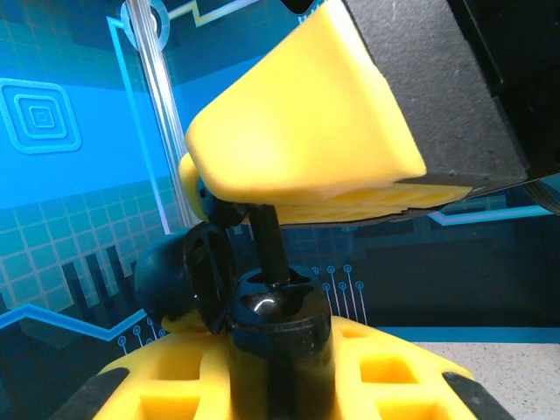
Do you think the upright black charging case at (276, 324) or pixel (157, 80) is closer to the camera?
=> the upright black charging case at (276, 324)
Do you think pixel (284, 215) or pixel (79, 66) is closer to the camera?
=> pixel (284, 215)
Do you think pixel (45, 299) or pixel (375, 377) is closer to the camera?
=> pixel (375, 377)
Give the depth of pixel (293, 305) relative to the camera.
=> ~6.4 cm
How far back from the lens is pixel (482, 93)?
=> ~7.0 cm
